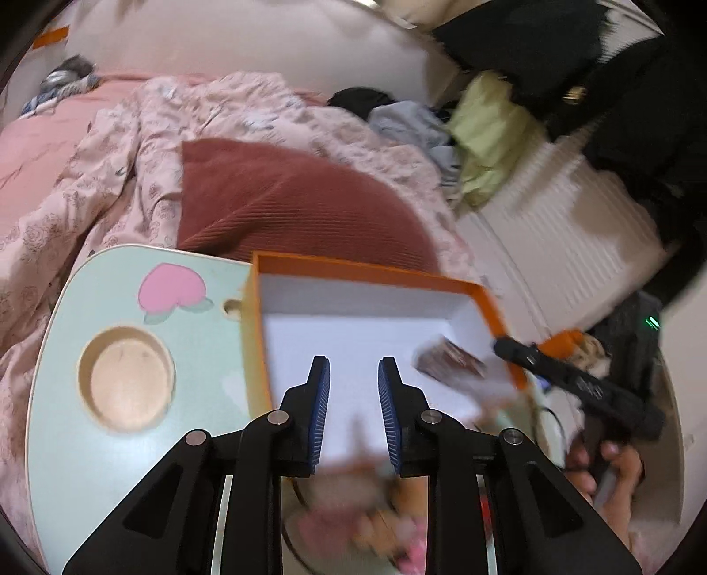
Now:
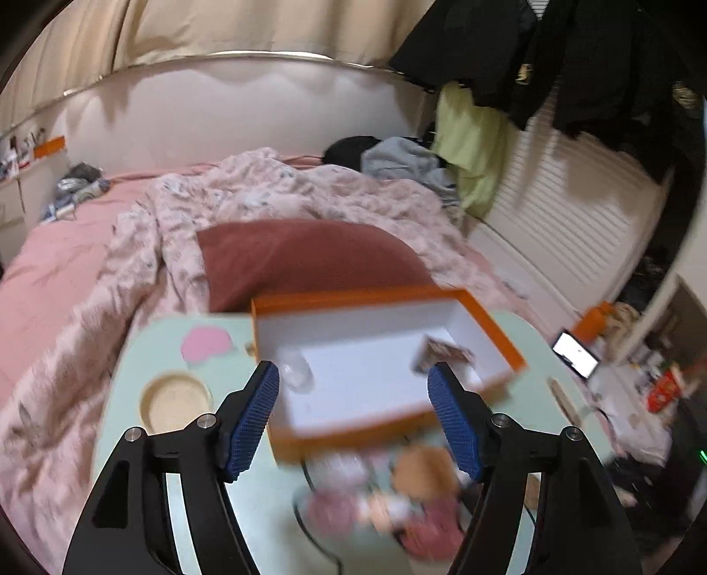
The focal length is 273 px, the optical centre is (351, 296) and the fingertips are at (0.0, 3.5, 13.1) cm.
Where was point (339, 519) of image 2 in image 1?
[334, 540]
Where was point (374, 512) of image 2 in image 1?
[373, 534]
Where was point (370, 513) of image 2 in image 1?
[369, 535]
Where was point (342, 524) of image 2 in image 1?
[337, 546]
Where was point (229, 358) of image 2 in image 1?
[200, 315]
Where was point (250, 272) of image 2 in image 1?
[244, 203]
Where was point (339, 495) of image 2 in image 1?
[337, 515]
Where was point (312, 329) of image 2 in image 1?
[318, 296]
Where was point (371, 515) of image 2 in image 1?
[370, 538]
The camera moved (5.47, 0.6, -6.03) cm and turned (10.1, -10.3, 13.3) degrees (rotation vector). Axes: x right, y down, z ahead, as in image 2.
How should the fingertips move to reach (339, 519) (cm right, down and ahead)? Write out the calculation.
Match in image 1: (334, 540)
Lens distortion: too large to triangulate
Depth by eye: about 15.0 cm
Right of the camera: about -0.9 cm
Down from the camera: about 16.3 cm
From the fingertips = (right, down, depth) - fingertips = (-0.9, 16.3, 15.0) - (0.0, 3.5, 13.1) = (-0.9, 12.8, 1.9) cm
Between the fingers? no
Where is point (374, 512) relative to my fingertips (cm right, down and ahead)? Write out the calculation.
Match in image 1: (373, 534)
Lens distortion: too large to triangulate
Depth by eye: about 14.5 cm
Right of the camera: about 1.6 cm
Down from the camera: about 15.0 cm
From the fingertips = (right, down, depth) - fingertips = (1.6, 15.0, 14.5) - (0.0, 3.5, 13.1) = (1.6, 11.5, 1.4) cm
Between the fingers? no
